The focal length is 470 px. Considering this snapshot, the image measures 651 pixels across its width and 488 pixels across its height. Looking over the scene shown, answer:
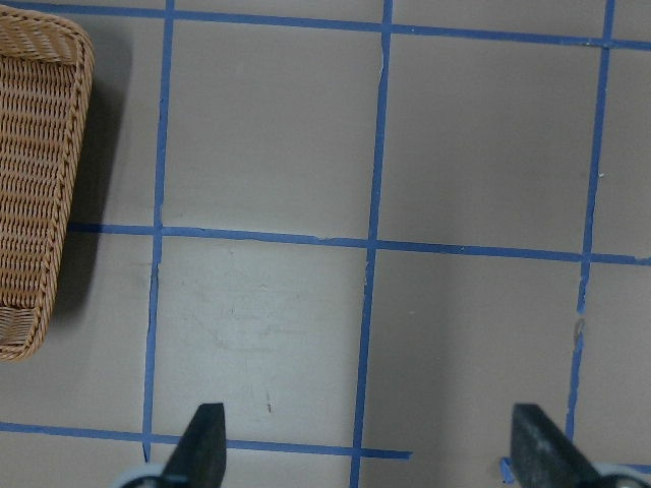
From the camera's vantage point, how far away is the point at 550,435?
12.3cm

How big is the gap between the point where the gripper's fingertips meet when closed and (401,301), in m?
0.379

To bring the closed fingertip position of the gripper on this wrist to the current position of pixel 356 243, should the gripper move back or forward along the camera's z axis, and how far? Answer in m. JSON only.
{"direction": "forward", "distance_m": 0.370}

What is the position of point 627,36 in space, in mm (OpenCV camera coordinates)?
(329, -230, 519)

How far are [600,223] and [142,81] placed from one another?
537mm

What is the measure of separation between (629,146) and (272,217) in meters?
0.407

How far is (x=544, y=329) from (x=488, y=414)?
115mm

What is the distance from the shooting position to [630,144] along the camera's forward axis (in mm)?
524

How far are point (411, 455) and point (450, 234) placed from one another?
258 millimetres

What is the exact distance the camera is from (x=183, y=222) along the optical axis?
53.1cm

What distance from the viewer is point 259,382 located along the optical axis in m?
0.538

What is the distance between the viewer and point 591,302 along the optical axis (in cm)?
53.2

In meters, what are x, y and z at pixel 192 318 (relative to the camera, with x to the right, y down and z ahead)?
(-0.156, 0.086, 0.535)

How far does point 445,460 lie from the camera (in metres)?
0.540

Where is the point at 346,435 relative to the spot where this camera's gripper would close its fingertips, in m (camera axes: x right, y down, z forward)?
(0.007, 0.162, 0.379)

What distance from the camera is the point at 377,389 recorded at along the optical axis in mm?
537

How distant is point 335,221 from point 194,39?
10.07 inches

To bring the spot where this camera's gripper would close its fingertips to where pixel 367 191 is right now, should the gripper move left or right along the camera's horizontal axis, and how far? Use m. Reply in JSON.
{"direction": "right", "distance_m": 0.031}

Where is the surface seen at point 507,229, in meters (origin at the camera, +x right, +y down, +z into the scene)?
(0.199, -0.016, 0.529)

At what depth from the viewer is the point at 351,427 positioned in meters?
0.539

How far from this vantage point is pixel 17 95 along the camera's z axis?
520 millimetres

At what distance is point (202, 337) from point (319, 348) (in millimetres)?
134
